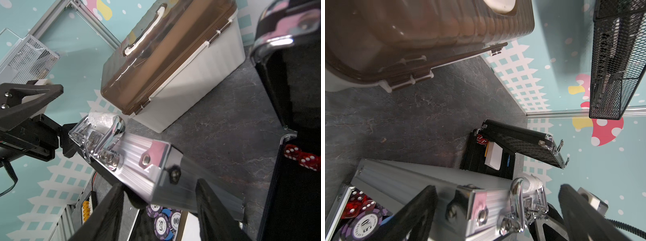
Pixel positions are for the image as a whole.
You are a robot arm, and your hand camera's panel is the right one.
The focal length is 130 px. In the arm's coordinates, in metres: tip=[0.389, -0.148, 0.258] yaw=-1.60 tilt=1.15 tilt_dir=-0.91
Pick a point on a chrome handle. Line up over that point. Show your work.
Chrome handle: pixel (518, 200)
Where the gripper would land: (489, 191)
Offset right in the picture ≈ 0.031 m
Offset up in the picture ≈ -0.015 m
Picture right, in the arm's axes = (cos(yaw), sin(yaw)) = (cos(-1.60), sin(-1.60)) = (-0.029, -1.000)
Picture up, in the arm's axes = (-sin(yaw), cos(yaw)) = (1.000, -0.029)
Move = offset right × picture right + offset up × picture up = 0.031 × (-0.029, -1.000) + (-0.015) × (1.000, -0.029) = (-0.016, -0.031) m
New position = tip + move = (0.389, -0.148) + (-0.016, -0.031) = (0.373, -0.179) m
Length of the move = √((-0.016)² + (-0.031)²) = 0.035 m
Lined up to begin with (within 0.02 m)? 0.035 ≥ 0.02, so no
